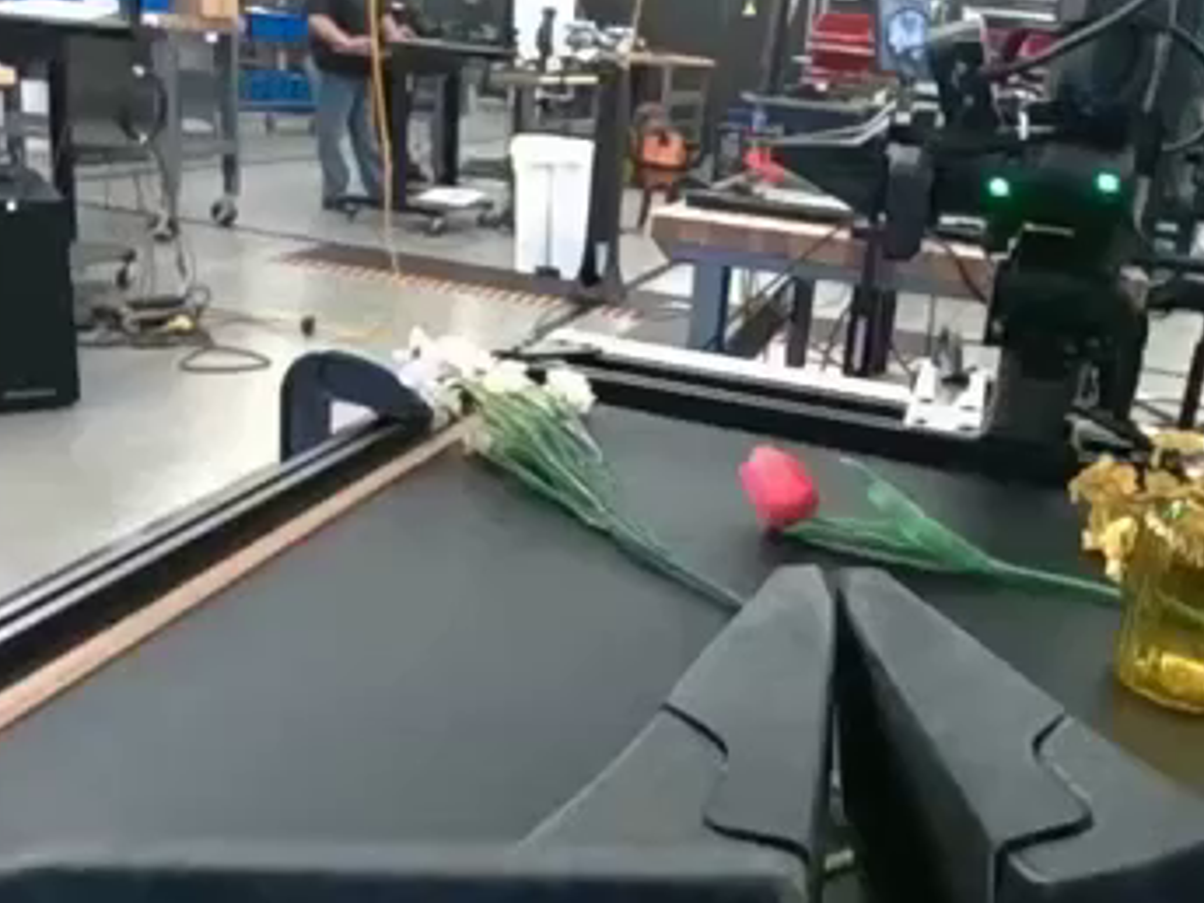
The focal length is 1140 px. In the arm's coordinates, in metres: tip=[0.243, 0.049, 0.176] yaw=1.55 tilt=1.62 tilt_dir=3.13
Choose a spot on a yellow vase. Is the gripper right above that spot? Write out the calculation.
Yellow vase: at (1191, 579)
Going straight down, the gripper lands: below the image
Error right in the image ≈ 0.188 m
Error up in the image ≈ 0.333 m
Image right, in the arm's axes = (cos(yaw), sin(yaw)) = (cos(1.55), sin(1.55)) = (0.021, 1.000)
Image up, in the arm's axes = (-sin(yaw), cos(yaw)) = (-1.000, 0.021)
Move = error right × image right + error up × image up = 0.188 × (0.021, 1.000) + 0.333 × (-1.000, 0.021) = (-0.329, 0.195) m
New position = tip + move = (0.243, 0.049) + (-0.329, 0.195) = (-0.086, 0.244) m
Length of the move = √((-0.329)² + 0.195²) = 0.382 m
Lined up (within 0.02 m)? 0.382 ≥ 0.02, so no
